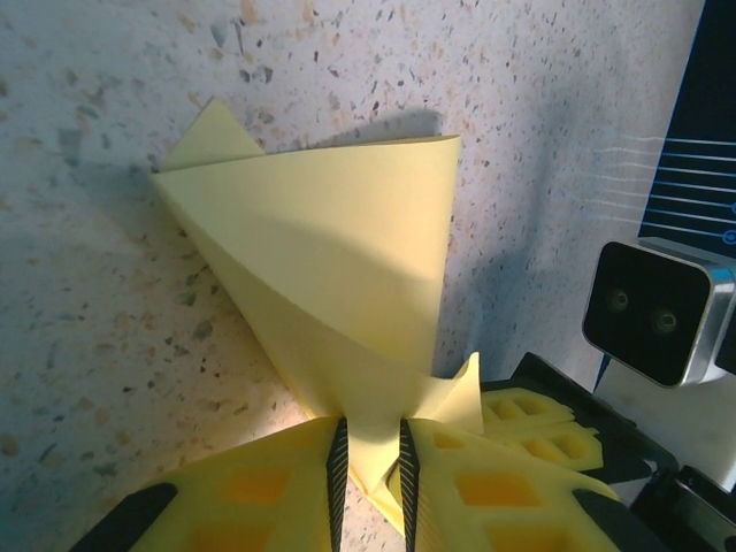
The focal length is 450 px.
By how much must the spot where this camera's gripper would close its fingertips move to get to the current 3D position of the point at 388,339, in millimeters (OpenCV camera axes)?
(4, -16, 34)

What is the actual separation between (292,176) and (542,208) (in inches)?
6.28

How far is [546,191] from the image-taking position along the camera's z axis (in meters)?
0.21

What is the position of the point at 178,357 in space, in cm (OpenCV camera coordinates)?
(-3.2, 1.4, 7.6)

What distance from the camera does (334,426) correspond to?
0.09m

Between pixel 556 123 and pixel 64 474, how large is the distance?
20.8 cm

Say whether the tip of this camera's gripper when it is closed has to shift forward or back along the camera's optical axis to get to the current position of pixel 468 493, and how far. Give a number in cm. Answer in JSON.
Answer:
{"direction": "back", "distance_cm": 2.2}

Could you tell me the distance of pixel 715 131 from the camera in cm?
53.1

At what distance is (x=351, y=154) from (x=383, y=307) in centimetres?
4.4

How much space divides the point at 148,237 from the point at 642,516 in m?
0.17

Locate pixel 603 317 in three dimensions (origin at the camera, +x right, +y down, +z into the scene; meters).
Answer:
(0.086, 0.016, 0.162)

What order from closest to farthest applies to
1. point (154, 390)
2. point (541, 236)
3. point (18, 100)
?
point (18, 100)
point (154, 390)
point (541, 236)

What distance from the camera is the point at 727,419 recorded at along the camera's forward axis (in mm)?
141

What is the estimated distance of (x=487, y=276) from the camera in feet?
0.58

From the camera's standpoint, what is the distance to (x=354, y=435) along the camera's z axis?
0.10 meters

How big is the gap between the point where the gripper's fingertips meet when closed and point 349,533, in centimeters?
6.7

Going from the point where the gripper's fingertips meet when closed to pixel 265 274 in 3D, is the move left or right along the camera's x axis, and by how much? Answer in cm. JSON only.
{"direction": "left", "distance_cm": 2.2}

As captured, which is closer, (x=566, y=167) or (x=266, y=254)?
(x=266, y=254)

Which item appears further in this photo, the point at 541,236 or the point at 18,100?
the point at 541,236

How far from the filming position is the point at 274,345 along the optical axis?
8.4 cm

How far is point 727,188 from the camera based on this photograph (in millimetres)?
533

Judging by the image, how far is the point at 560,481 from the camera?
0.211 ft

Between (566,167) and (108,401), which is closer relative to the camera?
(108,401)

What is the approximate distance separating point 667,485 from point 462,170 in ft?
0.39

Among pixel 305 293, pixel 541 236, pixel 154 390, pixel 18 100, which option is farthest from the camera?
pixel 541 236

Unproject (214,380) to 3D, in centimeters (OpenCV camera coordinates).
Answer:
(-2.9, 2.0, 8.3)

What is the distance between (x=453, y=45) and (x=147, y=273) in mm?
97
